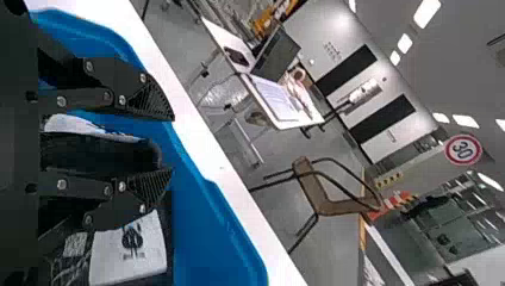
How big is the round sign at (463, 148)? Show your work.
Real size ~ 45.6 cm
Opposite edges: (463, 135), (463, 165)
Size in pixels = 165 - 135 = 30 px
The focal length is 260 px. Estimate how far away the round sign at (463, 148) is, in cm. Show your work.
Depth = focal length * real size / size in pixels = 260 * 45.6 / 30 = 395.2 cm
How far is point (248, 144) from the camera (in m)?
2.270
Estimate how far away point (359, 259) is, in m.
3.019
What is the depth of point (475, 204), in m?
8.363
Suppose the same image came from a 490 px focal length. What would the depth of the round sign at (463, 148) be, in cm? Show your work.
Depth = focal length * real size / size in pixels = 490 * 45.6 / 30 = 744.8 cm
